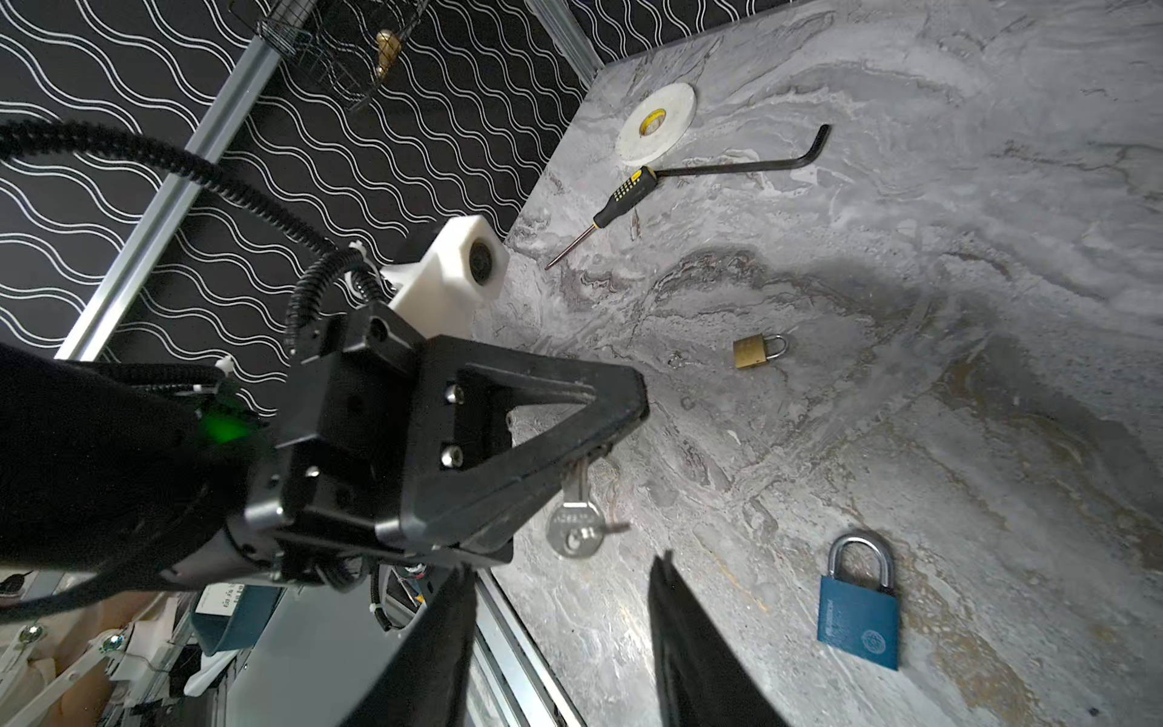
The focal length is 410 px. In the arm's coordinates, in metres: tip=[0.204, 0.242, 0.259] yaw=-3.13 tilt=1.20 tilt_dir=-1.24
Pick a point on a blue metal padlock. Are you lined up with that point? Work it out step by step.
Blue metal padlock: at (858, 627)
Where the gripper would land if lowered straight down: (809, 629)
Offset right in the image ≈ 0.028 m
Offset up in the image ≈ 0.000 m
Image right, in the arm's axes = (cos(yaw), sin(yaw)) = (cos(-3.13), sin(-3.13)) = (-1.000, -0.012)
Image up, in the arm's axes = (-sin(yaw), cos(yaw)) = (0.012, -1.000)
Move = offset right × image right + offset up × image up = 0.028 × (-1.000, -0.012) + 0.000 × (0.012, -1.000) = (-0.028, 0.000) m
New position = tip + move = (0.204, 0.242) + (-0.028, 0.000) = (0.176, 0.242) m
Length of the move = √((-0.028)² + 0.000²) = 0.028 m
Lined up (within 0.02 m)? 0.028 ≥ 0.02, so no
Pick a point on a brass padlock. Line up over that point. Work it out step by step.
Brass padlock: at (753, 354)
Where the gripper would land if lowered straight down: (809, 629)
Offset right in the image ≈ 0.020 m (as if seen from straight overhead; perspective puts the point's pixel left of the landing spot)
Offset up in the image ≈ 0.179 m
Image right, in the arm's axes = (cos(yaw), sin(yaw)) = (cos(-3.13), sin(-3.13)) = (-1.000, -0.012)
Image up, in the arm's axes = (-sin(yaw), cos(yaw)) = (0.012, -1.000)
Move = offset right × image right + offset up × image up = 0.020 × (-1.000, -0.012) + 0.179 × (0.012, -1.000) = (-0.018, -0.179) m
New position = tip + move = (0.204, 0.242) + (-0.018, -0.179) = (0.186, 0.063) m
Length of the move = √((-0.018)² + (-0.179)²) = 0.180 m
Lined up already (within 0.02 m)? 0.180 ≥ 0.02, so no
